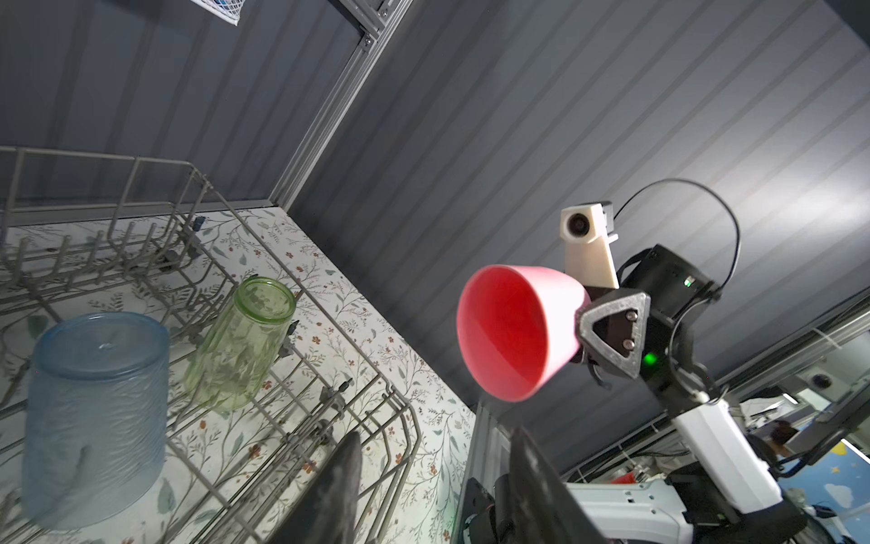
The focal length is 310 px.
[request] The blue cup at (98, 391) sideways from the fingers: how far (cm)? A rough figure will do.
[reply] 22 cm left, more or less.
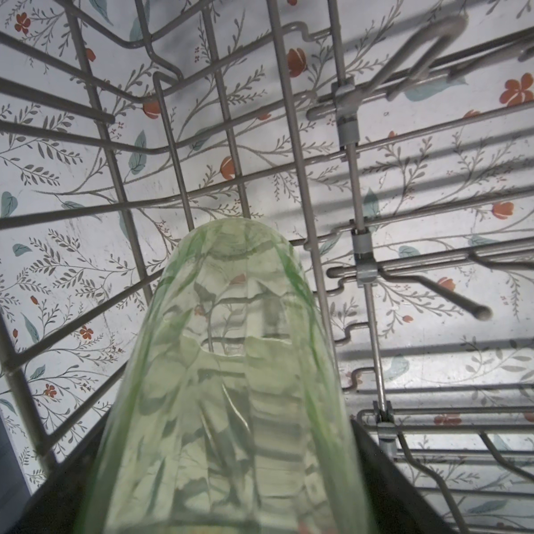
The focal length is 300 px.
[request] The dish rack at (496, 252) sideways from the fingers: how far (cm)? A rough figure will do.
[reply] 17 cm right, more or less.
